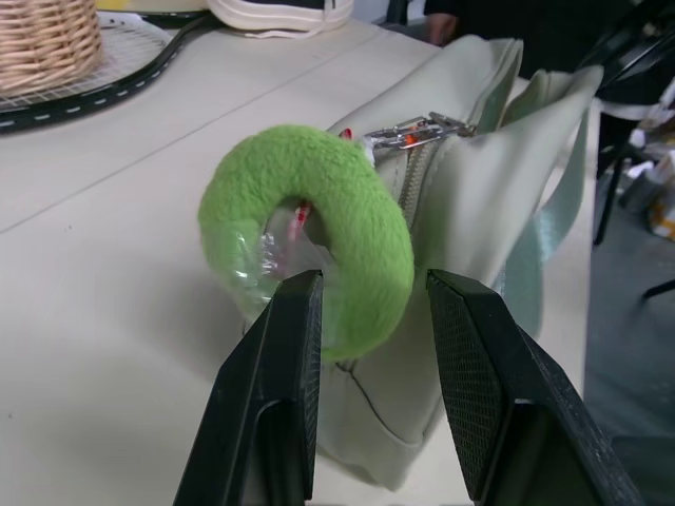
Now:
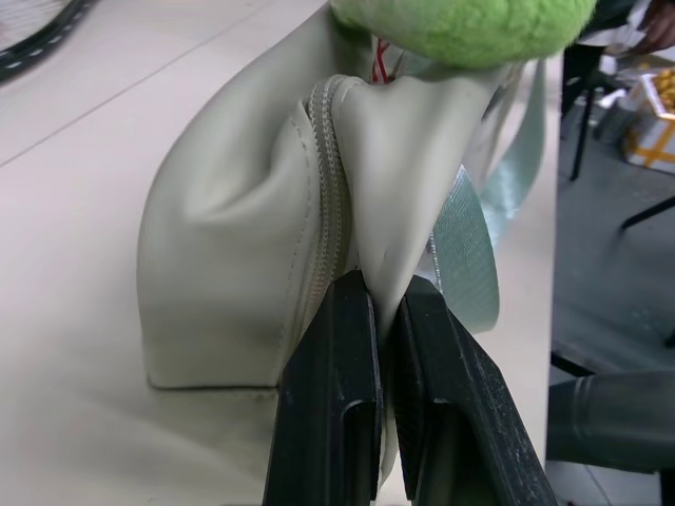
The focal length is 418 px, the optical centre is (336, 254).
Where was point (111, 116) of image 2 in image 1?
[198, 144]
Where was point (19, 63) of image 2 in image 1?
[126, 92]
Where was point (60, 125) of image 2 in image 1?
[156, 148]
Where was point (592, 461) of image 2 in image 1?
out of view
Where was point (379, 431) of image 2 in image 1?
on the gripper
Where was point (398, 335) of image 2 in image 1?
on the gripper
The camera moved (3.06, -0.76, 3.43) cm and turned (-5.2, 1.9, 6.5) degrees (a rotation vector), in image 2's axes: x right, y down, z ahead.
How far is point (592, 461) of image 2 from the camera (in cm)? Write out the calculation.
Match in image 1: out of view, so can't triangulate
Depth ≈ 43.0 cm
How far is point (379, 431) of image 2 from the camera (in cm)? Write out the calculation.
Match in image 1: it moves with the camera, so can't triangulate
Depth ≈ 6.2 cm
